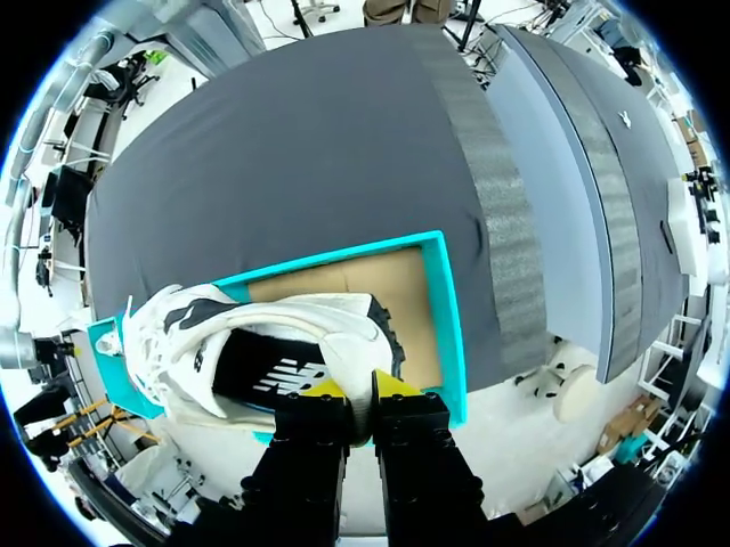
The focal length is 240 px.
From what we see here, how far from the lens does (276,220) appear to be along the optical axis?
44.8 centimetres

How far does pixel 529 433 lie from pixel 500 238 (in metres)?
1.798

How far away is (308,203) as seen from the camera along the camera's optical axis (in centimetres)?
44.1

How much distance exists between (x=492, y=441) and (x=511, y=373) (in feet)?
4.529

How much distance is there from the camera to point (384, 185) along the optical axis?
428mm

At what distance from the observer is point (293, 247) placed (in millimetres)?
449

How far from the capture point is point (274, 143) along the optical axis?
17.21 inches

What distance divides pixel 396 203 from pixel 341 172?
4.81 inches

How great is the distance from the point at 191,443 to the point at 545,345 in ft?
9.070

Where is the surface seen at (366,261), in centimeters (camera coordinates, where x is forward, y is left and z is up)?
(43.5, -0.7, 3.2)

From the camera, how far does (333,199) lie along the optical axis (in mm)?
437

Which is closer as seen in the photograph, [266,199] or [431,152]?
[431,152]

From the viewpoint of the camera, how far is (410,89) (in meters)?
0.407

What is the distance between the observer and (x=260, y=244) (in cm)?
45.4

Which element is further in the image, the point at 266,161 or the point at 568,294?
the point at 568,294

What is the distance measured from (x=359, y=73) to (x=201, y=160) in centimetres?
44.3

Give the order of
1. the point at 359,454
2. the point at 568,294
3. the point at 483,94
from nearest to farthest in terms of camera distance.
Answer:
the point at 483,94 → the point at 568,294 → the point at 359,454

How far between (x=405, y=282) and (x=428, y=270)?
0.156ft

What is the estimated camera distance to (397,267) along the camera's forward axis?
0.431m

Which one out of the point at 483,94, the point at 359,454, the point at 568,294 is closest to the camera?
the point at 483,94

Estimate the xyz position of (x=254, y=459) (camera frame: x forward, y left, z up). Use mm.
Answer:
(1407, 880, -1473)

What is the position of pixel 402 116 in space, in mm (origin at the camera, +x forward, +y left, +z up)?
(414, -81, 339)

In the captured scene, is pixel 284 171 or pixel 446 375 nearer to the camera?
pixel 446 375
